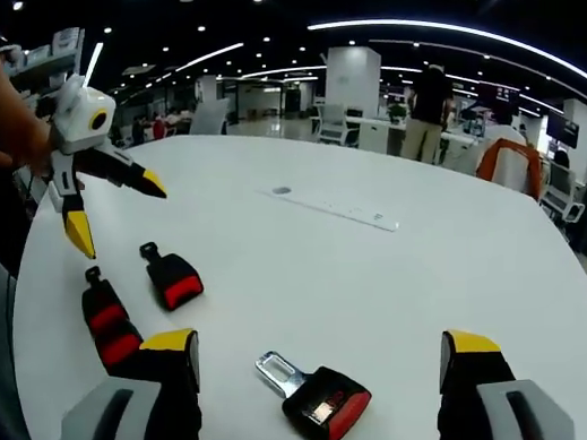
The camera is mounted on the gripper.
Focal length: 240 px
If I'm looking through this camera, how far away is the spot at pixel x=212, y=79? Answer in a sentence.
The spot at pixel x=212, y=79 appears at a camera distance of 5.4 metres.
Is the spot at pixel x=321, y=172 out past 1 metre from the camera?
no
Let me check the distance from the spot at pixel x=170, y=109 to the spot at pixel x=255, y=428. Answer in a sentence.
In the real scene, the spot at pixel x=170, y=109 and the spot at pixel x=255, y=428 are separated by 6.8 metres, point to point.
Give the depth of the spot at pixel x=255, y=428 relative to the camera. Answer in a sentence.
Along the camera's viewing axis, the spot at pixel x=255, y=428 is 0.1 metres out.
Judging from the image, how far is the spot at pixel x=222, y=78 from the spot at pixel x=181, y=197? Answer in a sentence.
The spot at pixel x=222, y=78 and the spot at pixel x=181, y=197 sit about 6.4 metres from each other.
